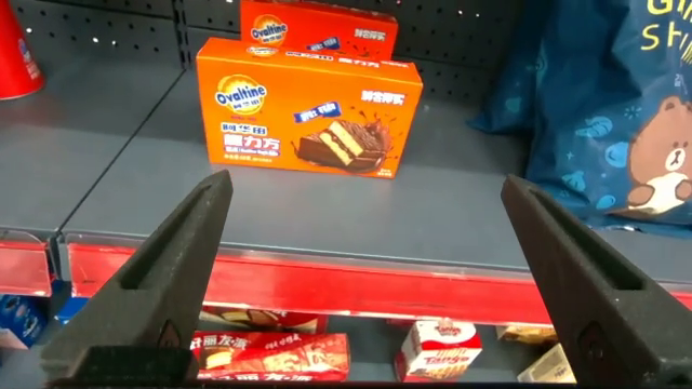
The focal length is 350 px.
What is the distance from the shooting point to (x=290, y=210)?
297 millimetres

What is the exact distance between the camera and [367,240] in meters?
0.285

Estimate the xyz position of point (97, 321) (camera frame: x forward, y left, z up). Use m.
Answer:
(0.069, 0.048, -0.025)

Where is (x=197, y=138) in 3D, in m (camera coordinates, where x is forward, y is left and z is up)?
(0.349, 0.145, 0.055)

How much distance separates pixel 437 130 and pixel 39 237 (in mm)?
397

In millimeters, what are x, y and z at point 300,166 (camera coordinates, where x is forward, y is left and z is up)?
(332, 41, 26)

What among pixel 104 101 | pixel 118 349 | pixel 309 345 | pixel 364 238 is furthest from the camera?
pixel 309 345

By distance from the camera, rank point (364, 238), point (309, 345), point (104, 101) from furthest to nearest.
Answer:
1. point (309, 345)
2. point (104, 101)
3. point (364, 238)

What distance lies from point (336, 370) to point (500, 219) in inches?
12.84

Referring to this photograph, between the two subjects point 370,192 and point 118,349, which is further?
point 370,192

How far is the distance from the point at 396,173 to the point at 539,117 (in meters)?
0.154

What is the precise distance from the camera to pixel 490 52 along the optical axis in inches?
18.18

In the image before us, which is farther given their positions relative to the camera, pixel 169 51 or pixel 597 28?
pixel 169 51

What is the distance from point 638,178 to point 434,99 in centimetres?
26.9

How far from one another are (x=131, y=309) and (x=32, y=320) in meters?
0.696

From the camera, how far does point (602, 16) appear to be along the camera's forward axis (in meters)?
0.294

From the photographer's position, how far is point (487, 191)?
36.2 centimetres

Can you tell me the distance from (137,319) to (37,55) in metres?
0.512

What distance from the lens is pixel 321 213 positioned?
0.983ft

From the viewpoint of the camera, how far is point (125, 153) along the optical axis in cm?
31.8

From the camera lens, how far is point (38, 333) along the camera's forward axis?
58.2 cm

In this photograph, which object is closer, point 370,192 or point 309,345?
point 370,192

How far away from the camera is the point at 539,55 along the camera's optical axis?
359 mm
